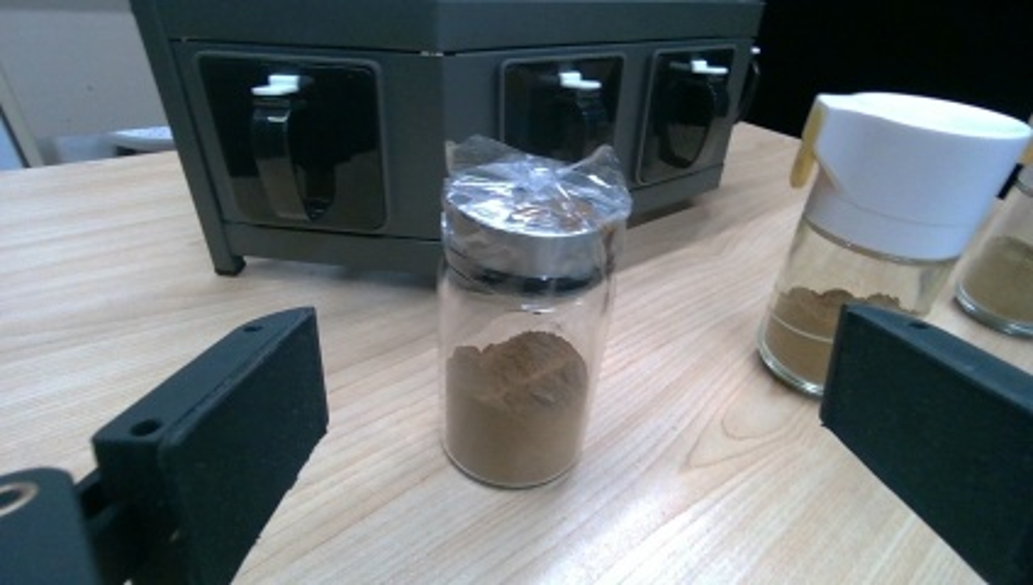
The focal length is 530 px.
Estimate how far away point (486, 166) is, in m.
0.17
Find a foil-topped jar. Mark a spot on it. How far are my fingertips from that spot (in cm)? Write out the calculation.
Where the fingertips would meet: at (561, 328), depth ≈ 11.4 cm
Foil-topped jar: at (525, 313), depth ≈ 16.1 cm
Forward = object depth − fingertip depth = 16.1 − 11.4 = 4.7 cm
Right of the fingertips ≈ -0.7 cm
Down from the fingertips ≈ -0.2 cm
Distance = √(forward² + right² + down²) = √(4.7² + (-0.7)² + (-0.2)²) = 4.8 cm
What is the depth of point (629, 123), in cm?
32.7
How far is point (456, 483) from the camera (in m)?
0.20
